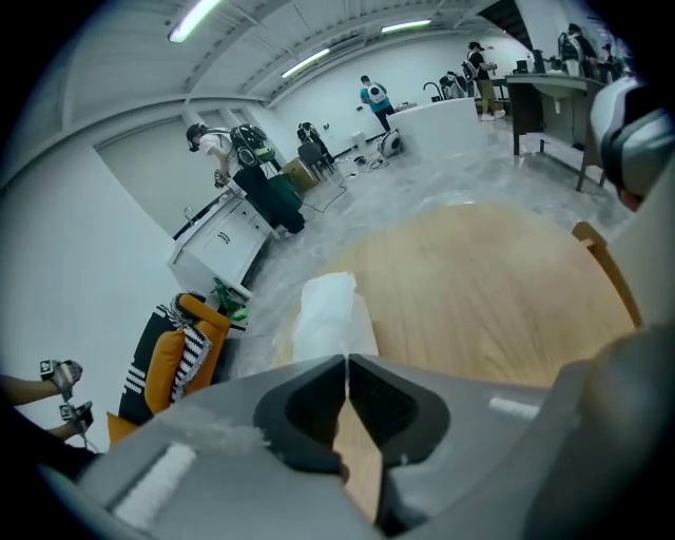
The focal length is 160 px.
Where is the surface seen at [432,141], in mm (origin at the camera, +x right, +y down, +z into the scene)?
(879, -1302, 1141)

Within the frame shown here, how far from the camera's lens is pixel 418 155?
1.42 metres

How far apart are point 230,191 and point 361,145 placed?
346.5cm

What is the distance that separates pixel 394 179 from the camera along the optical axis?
136.7 centimetres

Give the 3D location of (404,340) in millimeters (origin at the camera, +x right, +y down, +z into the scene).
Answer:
(69, 70, 163)

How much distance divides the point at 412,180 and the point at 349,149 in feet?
11.67

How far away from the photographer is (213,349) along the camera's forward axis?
78.8 cm

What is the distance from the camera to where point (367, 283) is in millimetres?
236

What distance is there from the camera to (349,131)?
10.660ft

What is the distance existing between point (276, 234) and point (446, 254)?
6.434 ft

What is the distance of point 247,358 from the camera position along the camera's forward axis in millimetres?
896

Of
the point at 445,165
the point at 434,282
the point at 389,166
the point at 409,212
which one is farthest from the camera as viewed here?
the point at 389,166

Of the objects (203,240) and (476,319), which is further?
(203,240)

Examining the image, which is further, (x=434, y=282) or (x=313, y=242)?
(x=313, y=242)

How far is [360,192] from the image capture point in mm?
1538

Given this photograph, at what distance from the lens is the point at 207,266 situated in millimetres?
1041

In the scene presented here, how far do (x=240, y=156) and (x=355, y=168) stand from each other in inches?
69.72
